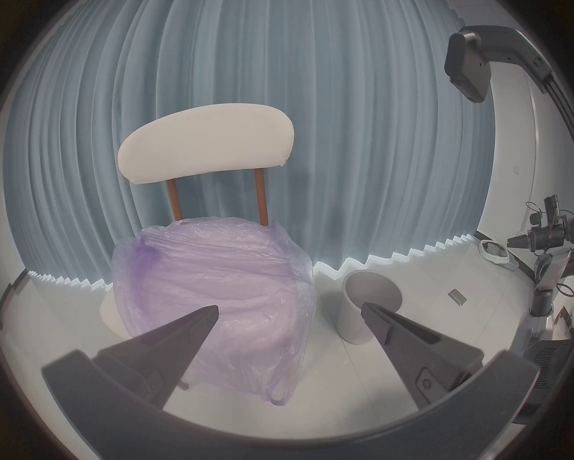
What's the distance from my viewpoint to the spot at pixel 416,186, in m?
I'd estimate 0.748 meters.
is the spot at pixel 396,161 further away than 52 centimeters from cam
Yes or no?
Yes.
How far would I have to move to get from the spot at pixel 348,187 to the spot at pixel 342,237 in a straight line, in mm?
252 millimeters
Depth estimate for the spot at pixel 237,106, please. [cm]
I'd estimate 32.0 centimeters.
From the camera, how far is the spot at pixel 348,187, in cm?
65.9 centimeters from the camera.
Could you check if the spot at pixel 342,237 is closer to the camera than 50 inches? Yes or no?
Yes.
